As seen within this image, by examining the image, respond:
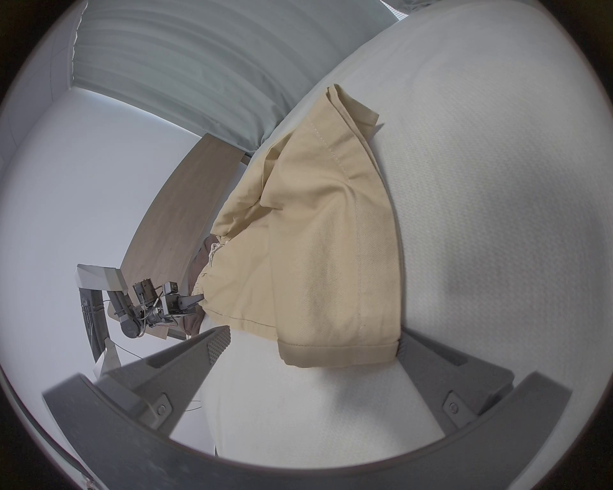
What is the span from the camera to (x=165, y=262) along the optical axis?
31.12 inches

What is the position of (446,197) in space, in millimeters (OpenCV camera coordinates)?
(68, -23, 63)

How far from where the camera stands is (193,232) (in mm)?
935

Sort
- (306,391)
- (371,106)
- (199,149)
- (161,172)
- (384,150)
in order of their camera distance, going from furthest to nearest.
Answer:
(199,149)
(161,172)
(371,106)
(384,150)
(306,391)

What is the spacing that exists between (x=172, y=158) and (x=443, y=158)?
1.552m

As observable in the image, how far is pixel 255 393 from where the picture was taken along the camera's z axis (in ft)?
0.390

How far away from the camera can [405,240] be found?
7.5 cm

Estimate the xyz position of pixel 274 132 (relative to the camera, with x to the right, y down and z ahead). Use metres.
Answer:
(-0.208, -0.750, 0.961)

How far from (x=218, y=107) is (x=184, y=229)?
93.7 cm

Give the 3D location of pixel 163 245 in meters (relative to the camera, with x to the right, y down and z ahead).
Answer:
(-0.854, -0.001, 0.805)

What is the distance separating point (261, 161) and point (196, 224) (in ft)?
3.342

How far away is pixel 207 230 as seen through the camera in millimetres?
998

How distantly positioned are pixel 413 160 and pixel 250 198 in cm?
21.2

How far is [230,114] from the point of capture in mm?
979

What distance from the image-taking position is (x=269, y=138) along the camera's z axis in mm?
981

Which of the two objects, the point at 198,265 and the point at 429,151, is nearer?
the point at 429,151

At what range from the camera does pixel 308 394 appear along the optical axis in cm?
8.2

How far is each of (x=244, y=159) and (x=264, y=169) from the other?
139.5 centimetres

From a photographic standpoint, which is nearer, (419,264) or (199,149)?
(419,264)

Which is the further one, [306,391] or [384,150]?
[384,150]

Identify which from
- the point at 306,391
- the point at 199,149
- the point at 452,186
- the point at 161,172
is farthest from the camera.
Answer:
the point at 199,149

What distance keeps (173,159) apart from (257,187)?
4.439ft

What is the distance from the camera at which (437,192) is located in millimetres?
68
